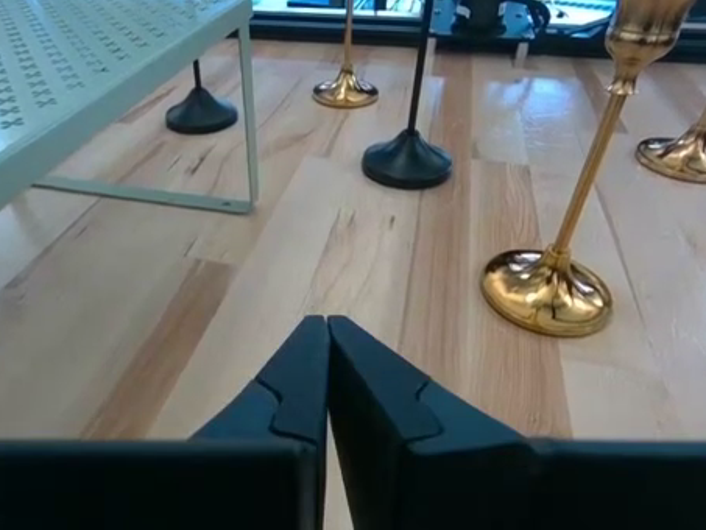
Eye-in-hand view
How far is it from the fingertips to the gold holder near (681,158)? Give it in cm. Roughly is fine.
43 cm
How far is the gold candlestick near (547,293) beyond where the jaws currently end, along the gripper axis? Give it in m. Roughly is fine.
0.15 m
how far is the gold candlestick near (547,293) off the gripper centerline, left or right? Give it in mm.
Right: 133 mm
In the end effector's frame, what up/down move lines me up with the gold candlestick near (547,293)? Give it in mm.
Down: 57 mm
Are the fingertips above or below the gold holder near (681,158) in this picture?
Below
